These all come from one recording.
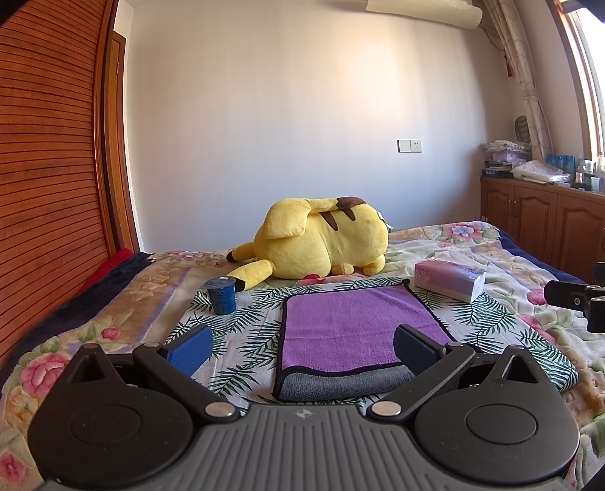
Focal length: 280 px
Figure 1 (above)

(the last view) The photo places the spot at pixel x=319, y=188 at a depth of 1680 mm.
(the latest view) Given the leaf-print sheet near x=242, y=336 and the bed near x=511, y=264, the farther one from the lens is the bed.
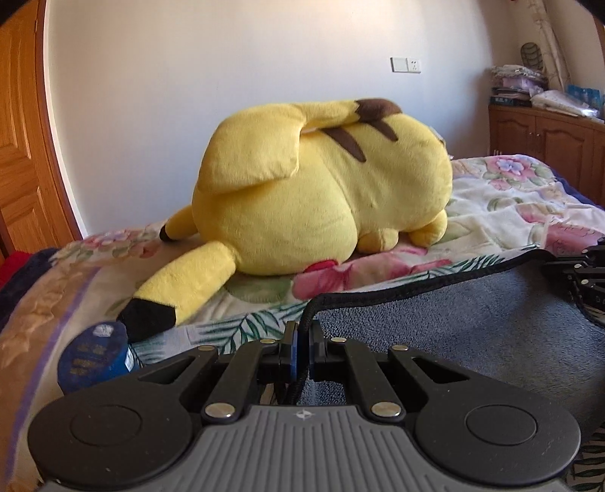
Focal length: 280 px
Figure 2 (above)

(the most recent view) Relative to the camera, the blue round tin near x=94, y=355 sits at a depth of 143 mm.
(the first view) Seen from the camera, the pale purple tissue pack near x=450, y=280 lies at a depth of 530 mm.
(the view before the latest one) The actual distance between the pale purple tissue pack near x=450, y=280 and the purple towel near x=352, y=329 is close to 244 mm.
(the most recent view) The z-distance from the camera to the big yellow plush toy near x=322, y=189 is 322 mm.
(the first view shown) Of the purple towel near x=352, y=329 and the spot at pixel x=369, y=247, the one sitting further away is the spot at pixel x=369, y=247.
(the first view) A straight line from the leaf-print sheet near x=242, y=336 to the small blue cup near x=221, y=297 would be 103 mm long.
